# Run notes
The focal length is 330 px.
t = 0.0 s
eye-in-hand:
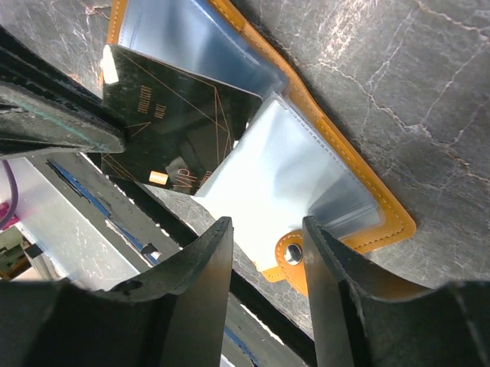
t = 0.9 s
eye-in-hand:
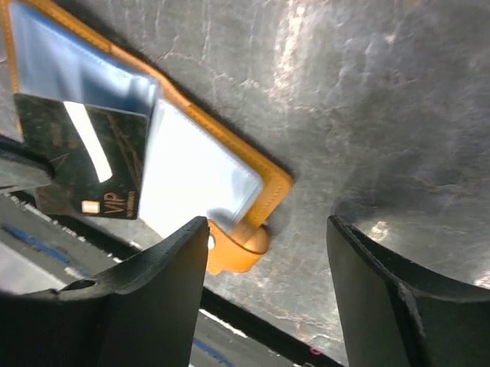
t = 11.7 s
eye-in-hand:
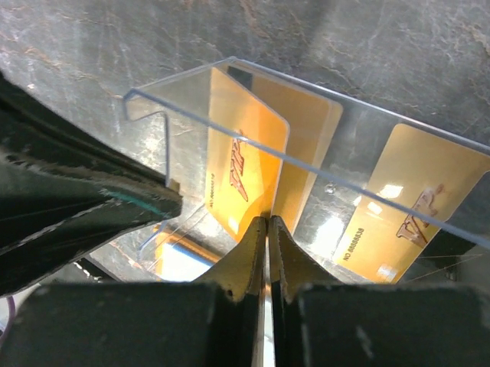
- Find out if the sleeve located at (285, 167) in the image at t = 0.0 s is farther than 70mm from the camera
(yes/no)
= Yes
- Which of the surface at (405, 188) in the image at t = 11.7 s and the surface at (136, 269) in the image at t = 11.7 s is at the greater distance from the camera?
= surface at (136, 269) in the image at t = 11.7 s
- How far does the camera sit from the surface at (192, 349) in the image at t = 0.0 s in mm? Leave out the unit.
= 73
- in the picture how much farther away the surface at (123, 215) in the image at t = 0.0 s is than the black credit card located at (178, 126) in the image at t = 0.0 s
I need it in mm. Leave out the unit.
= 178
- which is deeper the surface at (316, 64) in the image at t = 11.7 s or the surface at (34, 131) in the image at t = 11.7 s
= surface at (316, 64) in the image at t = 11.7 s
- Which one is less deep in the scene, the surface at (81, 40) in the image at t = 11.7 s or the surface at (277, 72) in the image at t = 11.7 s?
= surface at (277, 72) in the image at t = 11.7 s
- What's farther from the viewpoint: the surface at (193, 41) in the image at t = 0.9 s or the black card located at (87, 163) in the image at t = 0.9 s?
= black card located at (87, 163) in the image at t = 0.9 s
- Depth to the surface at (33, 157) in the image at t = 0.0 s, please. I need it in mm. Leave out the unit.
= 397
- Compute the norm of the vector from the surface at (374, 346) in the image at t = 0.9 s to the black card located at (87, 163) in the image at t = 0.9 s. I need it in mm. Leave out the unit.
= 161
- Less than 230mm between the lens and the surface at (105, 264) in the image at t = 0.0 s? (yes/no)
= No
